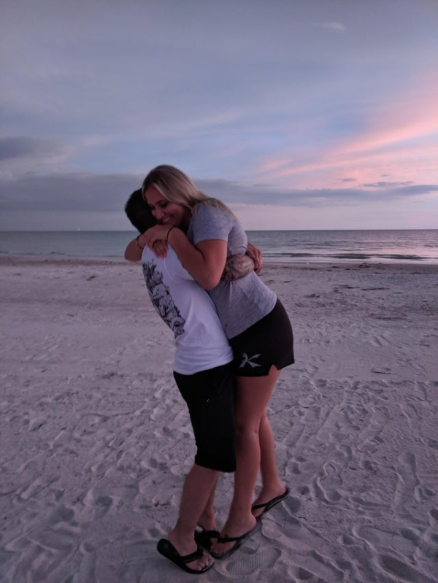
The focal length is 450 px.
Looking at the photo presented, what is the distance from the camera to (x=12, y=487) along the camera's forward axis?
9.64ft

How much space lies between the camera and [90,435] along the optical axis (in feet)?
12.1

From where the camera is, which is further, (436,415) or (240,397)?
(436,415)

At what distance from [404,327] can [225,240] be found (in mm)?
6291

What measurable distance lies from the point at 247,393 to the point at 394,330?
18.6 feet

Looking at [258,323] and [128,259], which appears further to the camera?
[128,259]

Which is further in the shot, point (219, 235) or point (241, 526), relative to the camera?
point (241, 526)

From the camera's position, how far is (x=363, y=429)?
12.3 ft

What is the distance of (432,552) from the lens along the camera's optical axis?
233 cm

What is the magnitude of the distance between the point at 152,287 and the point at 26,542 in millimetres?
1591

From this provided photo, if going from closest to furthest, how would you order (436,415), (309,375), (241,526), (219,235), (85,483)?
(219,235) < (241,526) < (85,483) < (436,415) < (309,375)

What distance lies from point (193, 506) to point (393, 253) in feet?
112

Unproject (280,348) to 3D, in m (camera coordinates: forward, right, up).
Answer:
(2.18, 0.30, -0.28)

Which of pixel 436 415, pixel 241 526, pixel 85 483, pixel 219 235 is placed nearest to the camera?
pixel 219 235

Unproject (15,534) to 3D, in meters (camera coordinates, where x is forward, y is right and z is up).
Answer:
(2.49, -1.14, -1.36)

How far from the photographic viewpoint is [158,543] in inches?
90.7

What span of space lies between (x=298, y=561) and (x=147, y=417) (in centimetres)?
204

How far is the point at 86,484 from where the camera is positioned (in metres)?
2.99

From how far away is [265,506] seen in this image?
2.64 m

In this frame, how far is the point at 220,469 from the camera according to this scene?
2.11m

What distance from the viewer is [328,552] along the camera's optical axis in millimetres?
2354

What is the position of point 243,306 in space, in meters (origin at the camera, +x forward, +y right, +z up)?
(2.11, 0.12, -0.07)

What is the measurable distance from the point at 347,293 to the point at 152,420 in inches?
334
